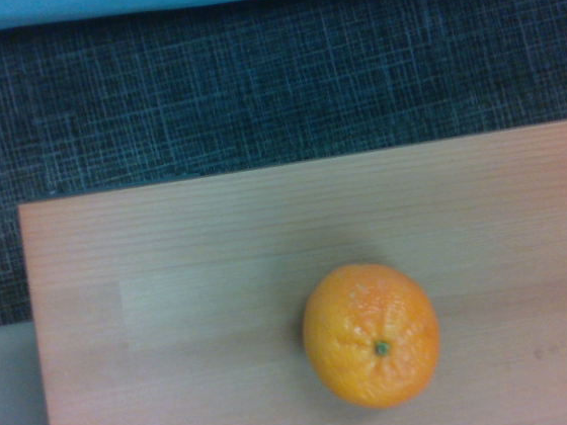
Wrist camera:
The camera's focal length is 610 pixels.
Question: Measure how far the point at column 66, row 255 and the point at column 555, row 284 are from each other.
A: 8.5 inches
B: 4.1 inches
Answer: A

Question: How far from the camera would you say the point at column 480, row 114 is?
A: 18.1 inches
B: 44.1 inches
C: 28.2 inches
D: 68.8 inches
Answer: C

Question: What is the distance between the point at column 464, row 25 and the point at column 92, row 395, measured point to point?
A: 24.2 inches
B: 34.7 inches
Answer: A

